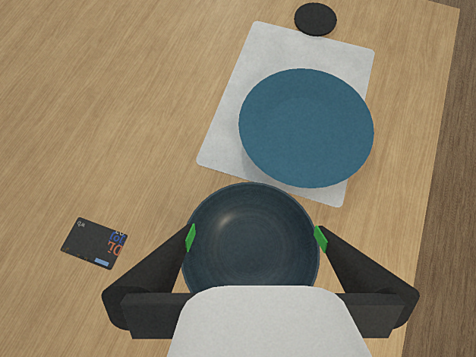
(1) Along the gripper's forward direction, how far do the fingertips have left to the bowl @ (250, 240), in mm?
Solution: 115 millimeters from the fingertips.
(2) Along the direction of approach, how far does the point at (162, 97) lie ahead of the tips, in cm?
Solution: Looks like 27.4 centimeters.
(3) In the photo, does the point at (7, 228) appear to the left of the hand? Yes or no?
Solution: Yes
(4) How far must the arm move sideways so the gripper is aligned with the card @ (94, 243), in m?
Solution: About 0.235 meters left, I think.
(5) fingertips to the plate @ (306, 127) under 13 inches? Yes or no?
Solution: Yes
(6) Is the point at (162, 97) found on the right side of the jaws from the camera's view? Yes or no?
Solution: No
